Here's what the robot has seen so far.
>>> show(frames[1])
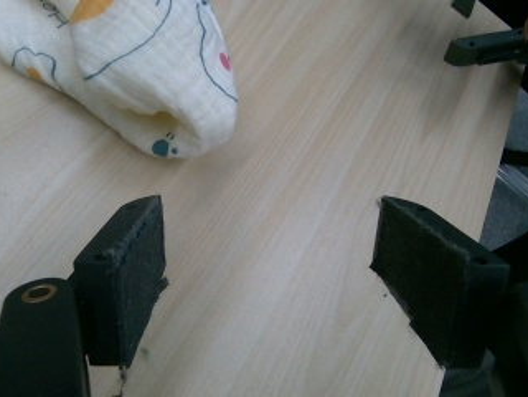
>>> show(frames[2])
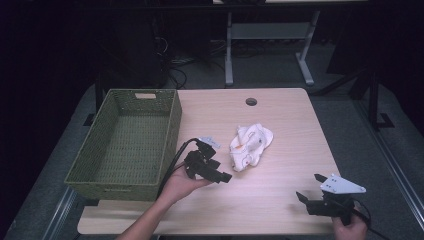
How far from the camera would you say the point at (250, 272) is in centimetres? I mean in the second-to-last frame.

18.5 cm, roughly.

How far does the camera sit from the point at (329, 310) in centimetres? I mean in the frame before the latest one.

I'd say 19.6 cm.

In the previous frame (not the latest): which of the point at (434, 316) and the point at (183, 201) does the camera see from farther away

It's the point at (183, 201).

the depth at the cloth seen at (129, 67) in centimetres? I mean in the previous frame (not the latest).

Estimated at 13.4 cm.

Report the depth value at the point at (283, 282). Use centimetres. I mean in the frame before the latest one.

I'd estimate 19.0 cm.

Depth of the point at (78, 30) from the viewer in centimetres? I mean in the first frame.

Approximately 13.5 cm.

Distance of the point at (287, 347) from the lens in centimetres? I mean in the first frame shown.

I'd estimate 18.0 cm.

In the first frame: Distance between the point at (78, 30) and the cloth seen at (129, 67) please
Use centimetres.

My estimate is 2.6 cm.

